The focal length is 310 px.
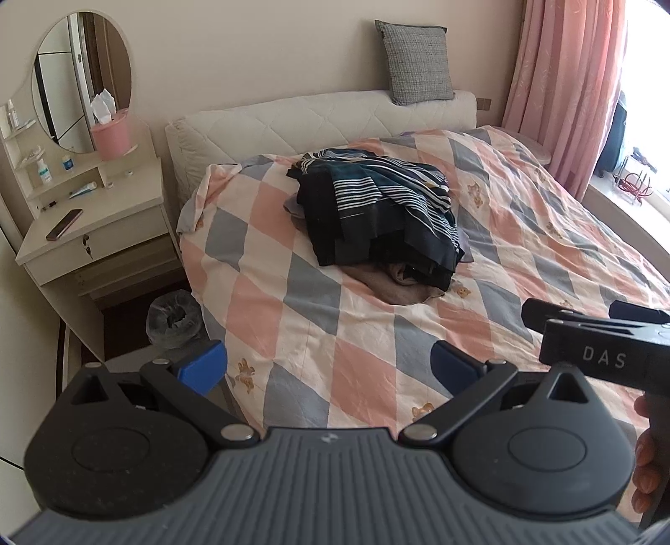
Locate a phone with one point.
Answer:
(63, 224)

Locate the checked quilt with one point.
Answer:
(318, 318)

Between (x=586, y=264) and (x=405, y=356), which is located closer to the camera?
(x=405, y=356)

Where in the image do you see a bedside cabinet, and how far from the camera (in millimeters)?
[96,234], 795 millimeters

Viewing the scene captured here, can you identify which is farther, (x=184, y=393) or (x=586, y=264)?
(x=586, y=264)

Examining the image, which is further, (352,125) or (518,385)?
(352,125)

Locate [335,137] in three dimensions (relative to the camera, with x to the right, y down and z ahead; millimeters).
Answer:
(7, -513, 1154)

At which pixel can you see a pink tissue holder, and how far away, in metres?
(109,136), 0.817 metres

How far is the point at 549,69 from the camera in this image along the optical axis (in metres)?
1.367

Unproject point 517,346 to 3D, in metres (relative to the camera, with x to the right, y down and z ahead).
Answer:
(0.438, 0.185, 0.633)

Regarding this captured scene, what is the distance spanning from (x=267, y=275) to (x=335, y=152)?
517mm

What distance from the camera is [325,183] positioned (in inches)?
26.51

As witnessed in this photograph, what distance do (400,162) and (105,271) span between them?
1.270m

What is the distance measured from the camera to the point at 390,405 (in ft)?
1.756

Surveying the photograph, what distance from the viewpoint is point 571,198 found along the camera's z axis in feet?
3.537

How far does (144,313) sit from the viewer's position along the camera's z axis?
1.274m

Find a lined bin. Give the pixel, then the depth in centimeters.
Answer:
(173, 318), 121.9 centimeters

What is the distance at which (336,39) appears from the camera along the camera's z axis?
1.093 m

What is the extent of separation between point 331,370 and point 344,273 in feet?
0.767

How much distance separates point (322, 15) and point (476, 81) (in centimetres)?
112.8

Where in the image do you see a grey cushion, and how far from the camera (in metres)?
(416,60), 1.170 metres

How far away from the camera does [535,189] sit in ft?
3.373

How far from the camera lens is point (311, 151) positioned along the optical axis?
111.3 cm
